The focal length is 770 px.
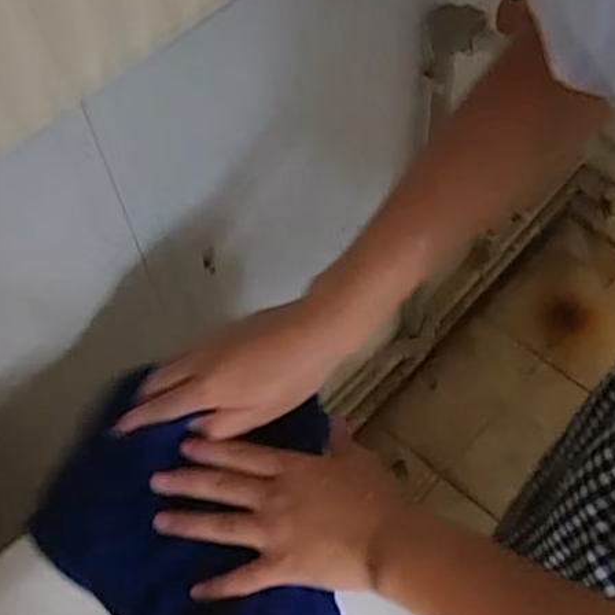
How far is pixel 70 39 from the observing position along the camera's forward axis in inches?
13.14

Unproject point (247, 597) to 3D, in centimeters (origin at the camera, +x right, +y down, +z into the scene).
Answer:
(-3.3, 16.0, 41.3)

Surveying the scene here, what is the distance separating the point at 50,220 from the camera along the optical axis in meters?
0.531

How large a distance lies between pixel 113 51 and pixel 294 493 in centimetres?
22.6

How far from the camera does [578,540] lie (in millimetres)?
574

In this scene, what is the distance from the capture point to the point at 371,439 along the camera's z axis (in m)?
1.290

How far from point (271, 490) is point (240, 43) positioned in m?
0.354

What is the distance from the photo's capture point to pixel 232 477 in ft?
1.421

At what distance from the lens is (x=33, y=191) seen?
51.1 centimetres

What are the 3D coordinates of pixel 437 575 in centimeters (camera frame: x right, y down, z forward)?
(5.8, 12.0, 33.0)

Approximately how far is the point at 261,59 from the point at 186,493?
1.165 ft

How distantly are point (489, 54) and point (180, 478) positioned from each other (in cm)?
50.1

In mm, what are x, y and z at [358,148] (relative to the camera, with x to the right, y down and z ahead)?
(51, -148, 756)

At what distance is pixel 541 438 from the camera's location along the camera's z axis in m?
1.270

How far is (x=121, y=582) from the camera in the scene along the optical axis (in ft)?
1.412

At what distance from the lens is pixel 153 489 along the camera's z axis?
0.452m

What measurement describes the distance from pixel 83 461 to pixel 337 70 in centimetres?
41.0

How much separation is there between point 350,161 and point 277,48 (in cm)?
14.9
